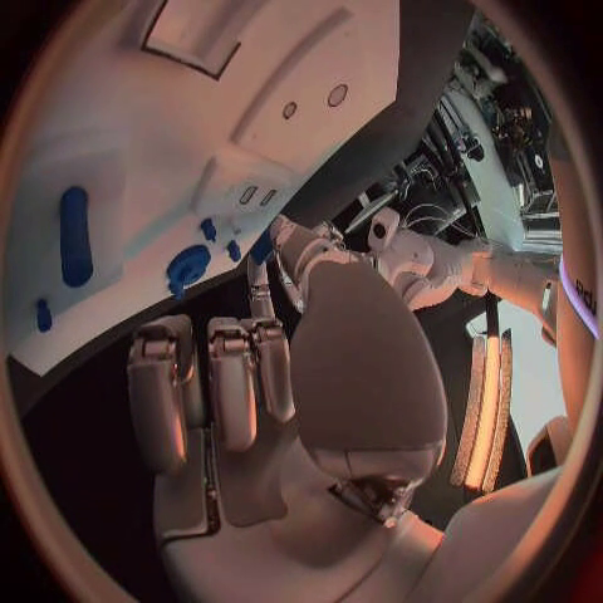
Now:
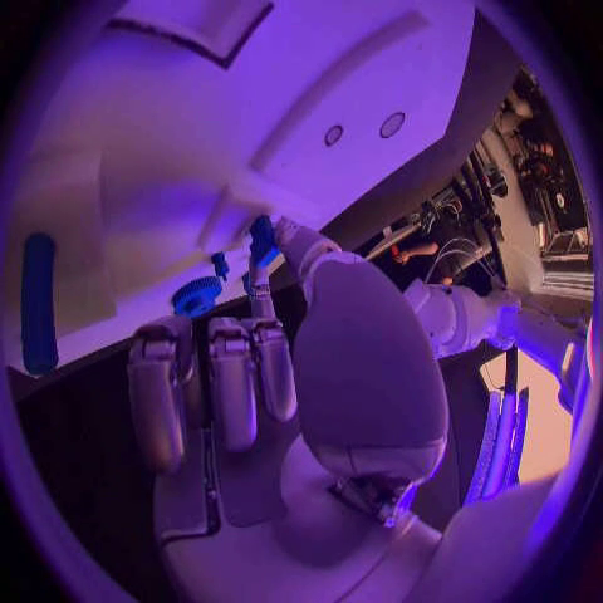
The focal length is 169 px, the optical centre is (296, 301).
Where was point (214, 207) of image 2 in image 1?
[203, 176]
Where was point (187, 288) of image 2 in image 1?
[181, 256]
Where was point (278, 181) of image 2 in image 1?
[251, 150]
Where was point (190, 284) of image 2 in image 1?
[183, 253]
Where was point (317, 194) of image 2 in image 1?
[284, 159]
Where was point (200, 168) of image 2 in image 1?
[194, 145]
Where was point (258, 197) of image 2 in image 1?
[237, 165]
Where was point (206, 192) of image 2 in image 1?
[198, 164]
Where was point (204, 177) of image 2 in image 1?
[196, 151]
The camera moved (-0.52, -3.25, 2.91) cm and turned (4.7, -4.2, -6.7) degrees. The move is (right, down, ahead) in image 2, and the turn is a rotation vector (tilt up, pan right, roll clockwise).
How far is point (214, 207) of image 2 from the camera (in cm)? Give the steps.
In image 1: (203, 176)
Lens distortion: too large to triangulate
Estimated depth ≈ 9.4 cm
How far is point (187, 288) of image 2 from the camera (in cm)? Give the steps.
In image 1: (181, 256)
Lens distortion: too large to triangulate
Estimated depth ≈ 15.7 cm
